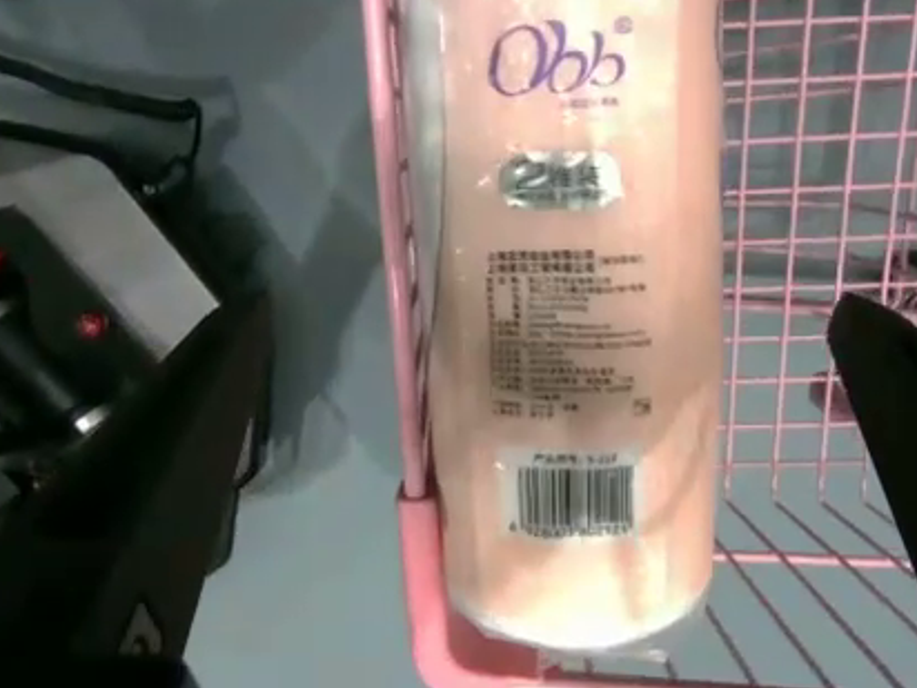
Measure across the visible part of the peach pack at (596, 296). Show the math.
Real size ~ 7.2 cm
Endpoints: (436, 299), (716, 294)
Size in pixels = sqrt((716 - 436)**2 + (299 - 294)**2) = 280 px
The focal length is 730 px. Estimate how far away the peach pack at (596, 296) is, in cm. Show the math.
Distance from the camera = focal length * real size / size in pixels = 730 * 7.2 / 280 = 18.8 cm
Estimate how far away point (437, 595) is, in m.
0.24
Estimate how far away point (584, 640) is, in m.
0.20
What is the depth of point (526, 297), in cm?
18.1
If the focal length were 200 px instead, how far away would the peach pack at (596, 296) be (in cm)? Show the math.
Distance from the camera = focal length * real size / size in pixels = 200 * 7.2 / 280 = 5.1 cm
